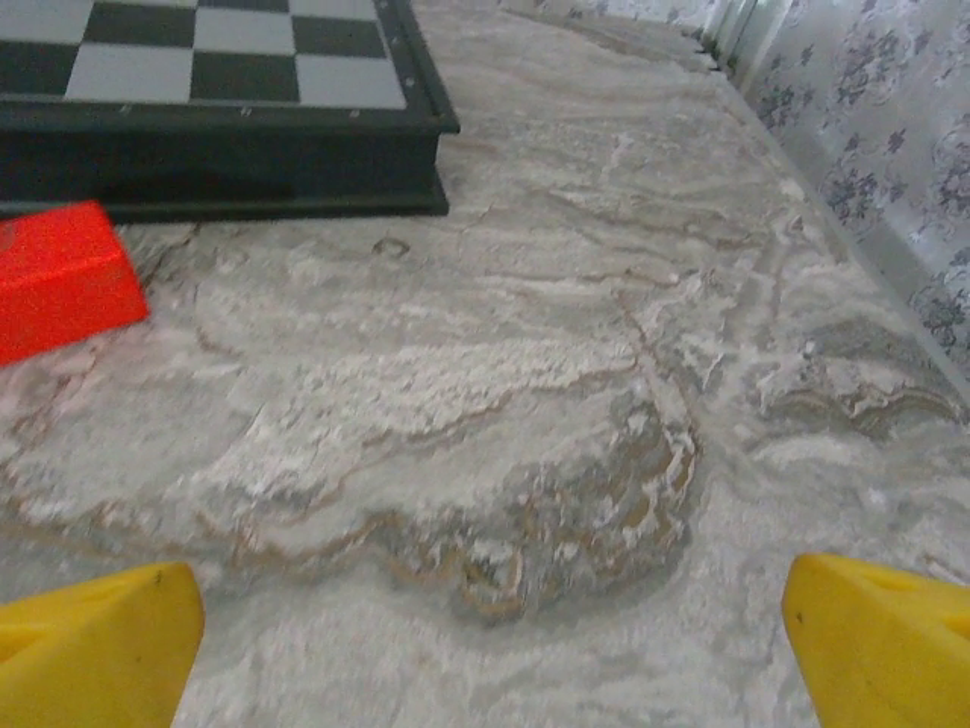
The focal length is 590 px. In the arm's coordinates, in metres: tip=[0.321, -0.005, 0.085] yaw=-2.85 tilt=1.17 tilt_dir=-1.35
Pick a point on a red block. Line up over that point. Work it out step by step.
Red block: pixel (68, 284)
Where the gripper would land: (450, 694)
Error right in the picture ~ -0.119 m
Error up in the picture ~ 0.100 m
Picture right, in the arm's axes = (cos(yaw), sin(yaw)) = (cos(-2.85), sin(-2.85)) = (-0.958, -0.287)
Picture up, in the arm's axes = (-sin(yaw), cos(yaw)) = (0.287, -0.958)
Move = error right * picture right + error up * picture up = -0.119 * (-0.958, -0.287) + 0.100 * (0.287, -0.958) = (0.143, -0.062) m
New position = tip + move = (0.321, -0.005) + (0.143, -0.062) = (0.464, -0.067) m
Distance to move = sqrt(0.143**2 + (-0.062)**2) = 0.156 m
Lined up already (within 0.02 m)? 0.156 >= 0.02, so no
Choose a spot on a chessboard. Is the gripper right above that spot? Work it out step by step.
Chessboard: pixel (231, 76)
Where the gripper would land: (450, 694)
Error right in the picture ~ -0.097 m
Error up in the picture ~ 0.202 m
Picture right, in the arm's axes = (cos(yaw), sin(yaw)) = (cos(-2.85), sin(-2.85)) = (-0.958, -0.287)
Picture up, in the arm's axes = (-sin(yaw), cos(yaw)) = (0.287, -0.958)
Move = error right * picture right + error up * picture up = -0.097 * (-0.958, -0.287) + 0.202 * (0.287, -0.958) = (0.151, -0.166) m
New position = tip + move = (0.321, -0.005) + (0.151, -0.166) = (0.472, -0.171) m
Distance to move = sqrt(0.151**2 + (-0.166)**2) = 0.224 m
Lined up (within 0.02 m)? 0.224 >= 0.02, so no
